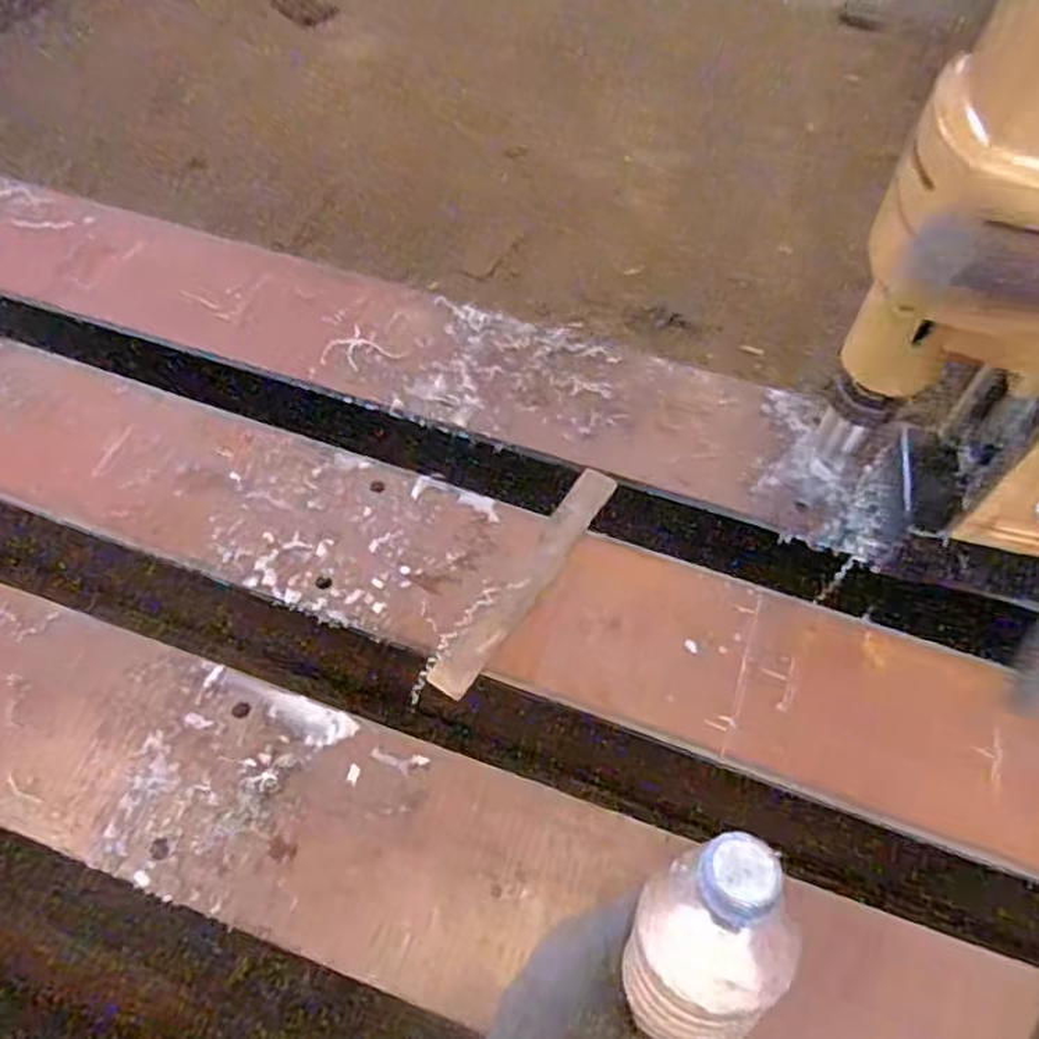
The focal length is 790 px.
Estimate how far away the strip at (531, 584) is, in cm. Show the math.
Edges: (605, 475), (435, 690)
Actual span ≈ 21.6 cm
Span in the image = √((605 − 435)² + (690 − 475)²) = 274 px
Depth = focal length × actual span / span in the image = 790 × 21.6 / 274 = 62.3 cm
